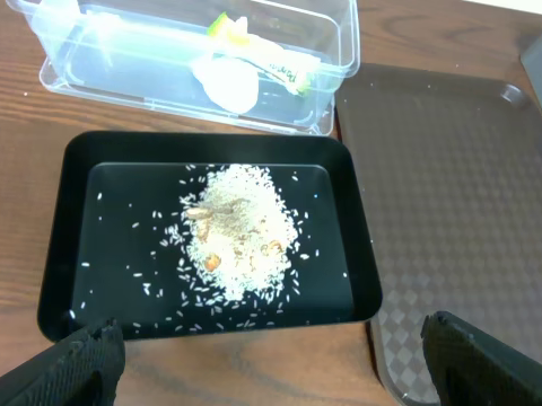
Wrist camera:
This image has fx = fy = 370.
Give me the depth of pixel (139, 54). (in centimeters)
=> approx. 34.8 cm
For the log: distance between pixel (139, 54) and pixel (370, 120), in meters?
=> approx. 0.275 m
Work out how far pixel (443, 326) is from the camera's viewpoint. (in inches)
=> approx. 3.5 in
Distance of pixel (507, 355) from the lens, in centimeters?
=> approx. 7.0 cm
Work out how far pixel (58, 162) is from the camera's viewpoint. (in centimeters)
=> approx. 36.0 cm
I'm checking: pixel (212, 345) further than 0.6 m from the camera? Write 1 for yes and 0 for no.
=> 0
